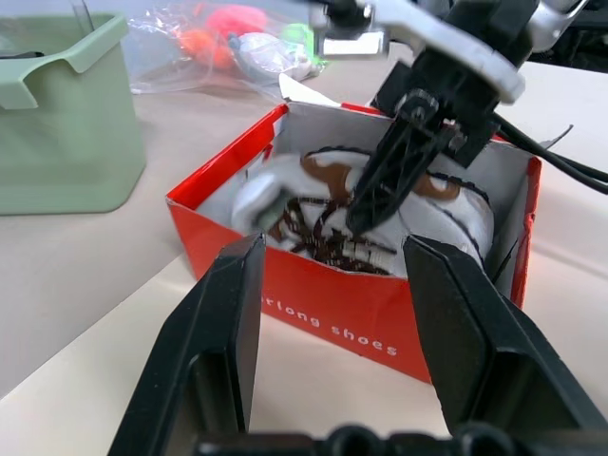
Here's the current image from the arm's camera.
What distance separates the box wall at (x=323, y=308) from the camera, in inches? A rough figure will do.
The box wall at (x=323, y=308) sits about 8 inches away.

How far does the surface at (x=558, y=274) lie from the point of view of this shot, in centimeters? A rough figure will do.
Roughly 27 centimeters from the viewpoint.

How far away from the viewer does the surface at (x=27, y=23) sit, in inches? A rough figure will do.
Roughly 12 inches.

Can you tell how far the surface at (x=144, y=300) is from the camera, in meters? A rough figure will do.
About 0.26 meters from the camera.

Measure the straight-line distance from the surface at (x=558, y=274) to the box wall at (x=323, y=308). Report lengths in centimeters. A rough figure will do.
It comes to 19 centimeters.

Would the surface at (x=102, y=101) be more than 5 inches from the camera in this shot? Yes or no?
yes

